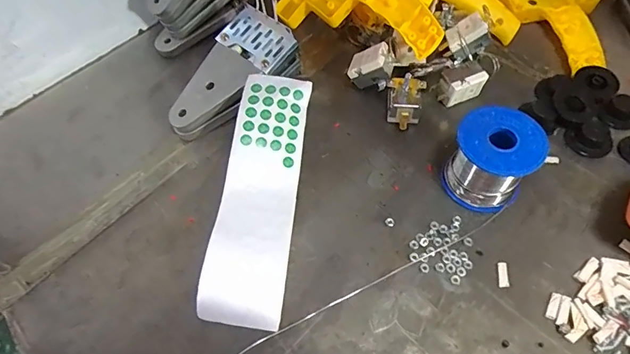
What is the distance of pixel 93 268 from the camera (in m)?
0.325

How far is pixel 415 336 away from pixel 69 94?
0.422m

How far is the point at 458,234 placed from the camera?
1.058ft

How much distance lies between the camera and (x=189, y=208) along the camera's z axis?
348 mm

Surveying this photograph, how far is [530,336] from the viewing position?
0.931ft

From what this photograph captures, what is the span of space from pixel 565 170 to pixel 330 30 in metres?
0.279

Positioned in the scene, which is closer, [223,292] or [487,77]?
[223,292]

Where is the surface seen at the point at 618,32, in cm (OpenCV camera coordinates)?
(33.3, -15.9, 44.2)

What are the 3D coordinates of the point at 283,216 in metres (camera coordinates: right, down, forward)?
(-0.025, 0.032, 0.330)

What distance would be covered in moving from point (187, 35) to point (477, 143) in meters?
0.324

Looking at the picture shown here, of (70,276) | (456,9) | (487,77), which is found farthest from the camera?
(456,9)

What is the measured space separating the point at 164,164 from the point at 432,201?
0.241 m

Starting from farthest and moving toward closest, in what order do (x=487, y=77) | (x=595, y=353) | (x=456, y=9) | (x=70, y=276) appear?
1. (x=456, y=9)
2. (x=487, y=77)
3. (x=70, y=276)
4. (x=595, y=353)

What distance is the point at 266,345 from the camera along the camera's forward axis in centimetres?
28.7

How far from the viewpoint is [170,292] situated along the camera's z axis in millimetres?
310

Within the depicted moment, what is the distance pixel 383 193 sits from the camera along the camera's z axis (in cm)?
34.7

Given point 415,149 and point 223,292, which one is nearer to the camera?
point 223,292

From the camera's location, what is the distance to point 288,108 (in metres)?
0.361

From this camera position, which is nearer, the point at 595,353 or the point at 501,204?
the point at 595,353

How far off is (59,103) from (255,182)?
25.6 centimetres

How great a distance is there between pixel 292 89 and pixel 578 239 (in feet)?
0.872

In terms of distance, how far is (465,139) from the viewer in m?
0.302

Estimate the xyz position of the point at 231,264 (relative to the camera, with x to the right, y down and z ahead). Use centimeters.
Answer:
(-6.2, 6.6, 30.2)
